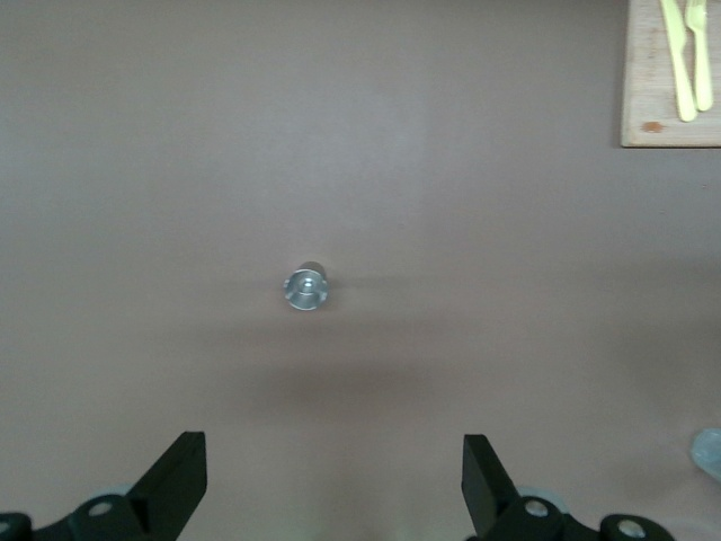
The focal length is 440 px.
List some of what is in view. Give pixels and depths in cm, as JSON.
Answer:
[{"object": "jigger", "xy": [305, 287], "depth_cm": 51.4}]

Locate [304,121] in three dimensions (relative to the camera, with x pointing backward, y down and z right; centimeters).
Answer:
(-58.5, -20.7, -8.0)

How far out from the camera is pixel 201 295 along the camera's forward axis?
0.61m

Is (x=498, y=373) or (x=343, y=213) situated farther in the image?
(x=498, y=373)

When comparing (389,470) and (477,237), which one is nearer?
(477,237)

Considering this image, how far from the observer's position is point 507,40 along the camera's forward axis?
58.2 cm

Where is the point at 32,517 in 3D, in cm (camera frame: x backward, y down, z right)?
(-64.7, 36.1, -49.4)

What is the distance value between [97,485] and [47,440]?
9.8 centimetres

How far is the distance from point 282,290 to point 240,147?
0.20 metres

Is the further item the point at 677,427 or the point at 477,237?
the point at 677,427

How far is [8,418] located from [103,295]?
0.760 ft

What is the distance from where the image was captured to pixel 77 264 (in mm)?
596

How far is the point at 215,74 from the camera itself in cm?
56.9

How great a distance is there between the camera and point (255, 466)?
658 millimetres

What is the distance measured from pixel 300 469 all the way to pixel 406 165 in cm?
47.8

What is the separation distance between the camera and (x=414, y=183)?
0.61m

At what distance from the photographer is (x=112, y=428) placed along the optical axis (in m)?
0.64

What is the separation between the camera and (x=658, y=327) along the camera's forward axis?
2.168ft
